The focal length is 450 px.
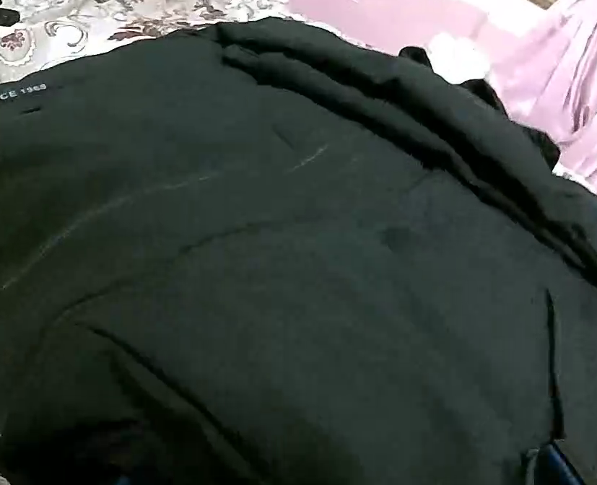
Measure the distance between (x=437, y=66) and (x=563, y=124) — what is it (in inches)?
18.28

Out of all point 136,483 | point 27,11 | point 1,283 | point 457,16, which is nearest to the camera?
point 136,483

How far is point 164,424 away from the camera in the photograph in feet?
0.369

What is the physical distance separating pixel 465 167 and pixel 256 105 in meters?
0.153

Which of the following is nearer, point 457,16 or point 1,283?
point 1,283

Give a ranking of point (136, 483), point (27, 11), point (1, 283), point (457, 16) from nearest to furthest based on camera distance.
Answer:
point (136, 483) < point (1, 283) < point (27, 11) < point (457, 16)

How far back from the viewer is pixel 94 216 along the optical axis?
0.569ft

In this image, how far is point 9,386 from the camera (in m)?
0.107

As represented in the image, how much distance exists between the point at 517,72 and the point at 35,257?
1.460m

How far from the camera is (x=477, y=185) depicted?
298 millimetres

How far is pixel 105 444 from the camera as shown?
10.5cm

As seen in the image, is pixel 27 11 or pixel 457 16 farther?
pixel 457 16

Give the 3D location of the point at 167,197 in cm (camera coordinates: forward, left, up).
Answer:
(19.7, 6.0, 2.2)

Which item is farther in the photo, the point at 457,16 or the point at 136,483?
the point at 457,16

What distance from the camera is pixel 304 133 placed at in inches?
11.23

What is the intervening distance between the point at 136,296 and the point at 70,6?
3.664 ft

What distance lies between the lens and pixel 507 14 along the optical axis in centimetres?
121.7

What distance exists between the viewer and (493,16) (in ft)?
4.076

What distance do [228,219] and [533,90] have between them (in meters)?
1.360

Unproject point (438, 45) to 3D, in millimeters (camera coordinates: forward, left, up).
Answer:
(1376, -456, 697)

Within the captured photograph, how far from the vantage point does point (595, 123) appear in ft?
3.656

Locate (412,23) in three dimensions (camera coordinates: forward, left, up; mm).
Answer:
(1395, -373, 787)

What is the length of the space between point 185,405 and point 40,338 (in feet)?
0.178
